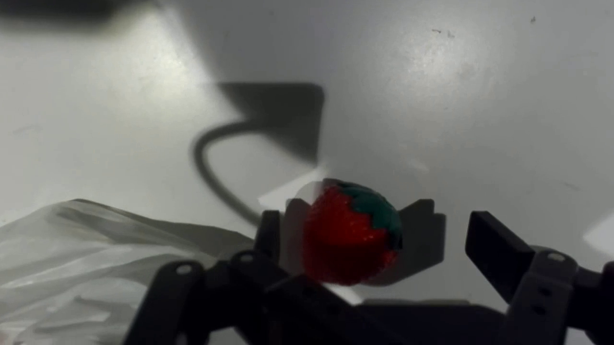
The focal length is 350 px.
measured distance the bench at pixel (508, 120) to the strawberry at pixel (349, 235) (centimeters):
10.3
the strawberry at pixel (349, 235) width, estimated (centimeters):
4.4
